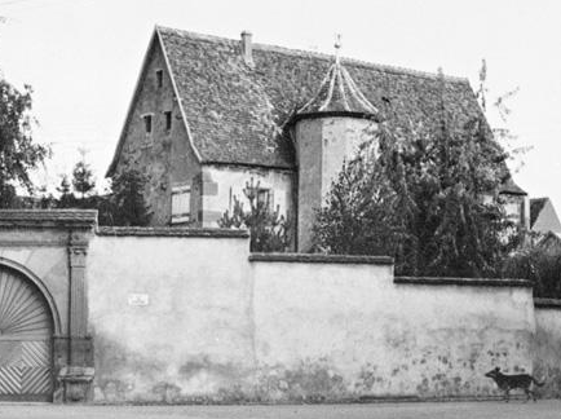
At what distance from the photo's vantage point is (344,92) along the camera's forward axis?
37644 millimetres

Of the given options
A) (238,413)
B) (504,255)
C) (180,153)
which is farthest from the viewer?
(180,153)

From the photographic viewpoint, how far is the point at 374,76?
40.3 metres

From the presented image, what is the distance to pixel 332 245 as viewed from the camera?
29170 mm

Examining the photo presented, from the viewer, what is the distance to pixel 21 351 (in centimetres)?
2144

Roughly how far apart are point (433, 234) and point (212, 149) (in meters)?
8.98

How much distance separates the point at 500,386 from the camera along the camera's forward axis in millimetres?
22882

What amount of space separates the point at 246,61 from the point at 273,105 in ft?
5.62

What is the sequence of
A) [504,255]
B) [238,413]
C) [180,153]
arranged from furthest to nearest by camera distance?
[180,153]
[504,255]
[238,413]

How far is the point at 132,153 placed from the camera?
1579 inches

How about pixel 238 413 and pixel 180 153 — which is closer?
pixel 238 413

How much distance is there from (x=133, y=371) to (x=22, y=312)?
2123mm

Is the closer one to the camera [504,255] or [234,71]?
[504,255]

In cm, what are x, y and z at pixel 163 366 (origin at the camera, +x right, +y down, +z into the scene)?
(-197, 265, 2158)

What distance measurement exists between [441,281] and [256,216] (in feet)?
31.2

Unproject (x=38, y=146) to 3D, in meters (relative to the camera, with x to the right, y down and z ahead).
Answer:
(-4.26, -1.10, 22.58)

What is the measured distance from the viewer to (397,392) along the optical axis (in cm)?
2279

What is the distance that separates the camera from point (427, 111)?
39508 mm

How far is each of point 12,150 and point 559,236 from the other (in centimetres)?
1747

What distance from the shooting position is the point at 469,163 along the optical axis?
30917mm

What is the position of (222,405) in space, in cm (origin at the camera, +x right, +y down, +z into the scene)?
(-97, 329, 2152)

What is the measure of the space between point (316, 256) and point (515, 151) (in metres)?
12.0
